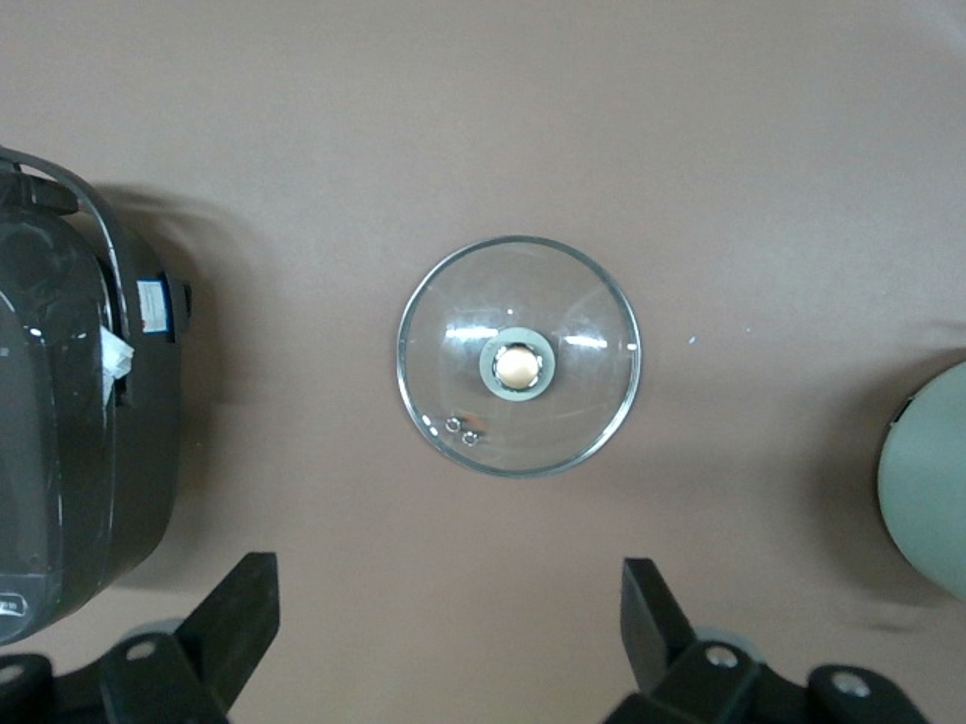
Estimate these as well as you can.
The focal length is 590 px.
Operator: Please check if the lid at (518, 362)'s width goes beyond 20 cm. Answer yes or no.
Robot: yes
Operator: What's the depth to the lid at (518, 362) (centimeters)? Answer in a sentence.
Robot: The range from the camera to the lid at (518, 362) is 52.1 cm.
